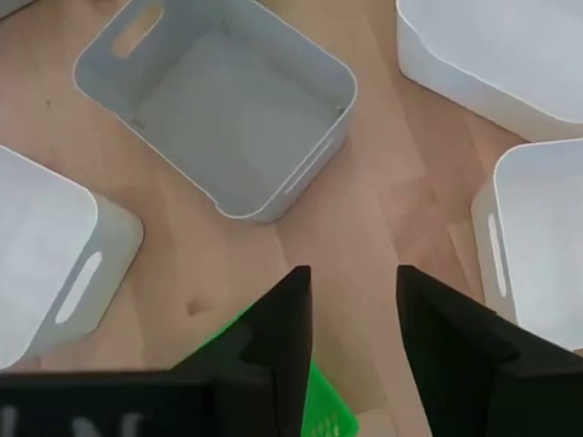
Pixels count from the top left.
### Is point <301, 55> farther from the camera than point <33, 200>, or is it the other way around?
point <33, 200>

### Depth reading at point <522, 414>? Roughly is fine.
5 cm

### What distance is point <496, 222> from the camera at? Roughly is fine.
26 cm

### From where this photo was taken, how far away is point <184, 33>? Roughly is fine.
38 cm

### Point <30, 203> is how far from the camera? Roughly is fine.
39 cm

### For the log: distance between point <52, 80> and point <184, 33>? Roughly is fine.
15 cm

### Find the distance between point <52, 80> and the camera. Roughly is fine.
41 cm

